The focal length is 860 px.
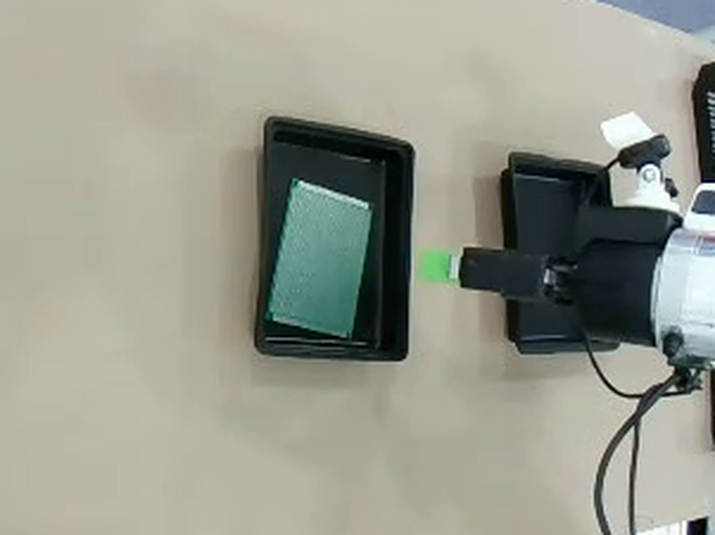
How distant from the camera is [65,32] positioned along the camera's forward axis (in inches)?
24.49

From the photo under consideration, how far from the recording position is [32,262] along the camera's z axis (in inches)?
23.37

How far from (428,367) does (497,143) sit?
0.234 metres

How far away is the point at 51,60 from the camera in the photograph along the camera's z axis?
0.615 metres

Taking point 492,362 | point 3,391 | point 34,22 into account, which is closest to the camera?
point 3,391

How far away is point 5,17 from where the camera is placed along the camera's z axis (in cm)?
59.9

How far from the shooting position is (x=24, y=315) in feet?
1.925

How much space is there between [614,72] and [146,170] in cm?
55.4

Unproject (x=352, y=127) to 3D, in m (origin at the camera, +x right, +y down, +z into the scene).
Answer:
(-0.003, -0.123, 0.746)

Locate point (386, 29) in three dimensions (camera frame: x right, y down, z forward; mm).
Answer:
(28, -221, 776)

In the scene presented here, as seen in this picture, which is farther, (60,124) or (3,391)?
(60,124)

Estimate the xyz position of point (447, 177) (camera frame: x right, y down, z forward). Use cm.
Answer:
(8.4, -8.5, 79.3)

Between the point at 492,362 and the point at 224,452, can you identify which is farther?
the point at 492,362

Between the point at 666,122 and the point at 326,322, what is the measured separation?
520 millimetres

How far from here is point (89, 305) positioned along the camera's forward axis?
0.612 metres

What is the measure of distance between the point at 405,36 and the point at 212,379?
0.365 metres

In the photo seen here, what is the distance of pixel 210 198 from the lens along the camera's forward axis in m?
0.670

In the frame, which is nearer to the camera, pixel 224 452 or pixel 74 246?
pixel 74 246

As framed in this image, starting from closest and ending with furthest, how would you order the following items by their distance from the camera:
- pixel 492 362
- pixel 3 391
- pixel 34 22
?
pixel 3 391 → pixel 34 22 → pixel 492 362

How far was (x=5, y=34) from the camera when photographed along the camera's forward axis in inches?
23.54

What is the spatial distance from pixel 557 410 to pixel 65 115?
0.541 metres

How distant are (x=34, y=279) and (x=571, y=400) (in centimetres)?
53.7

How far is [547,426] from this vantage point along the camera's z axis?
0.830 m
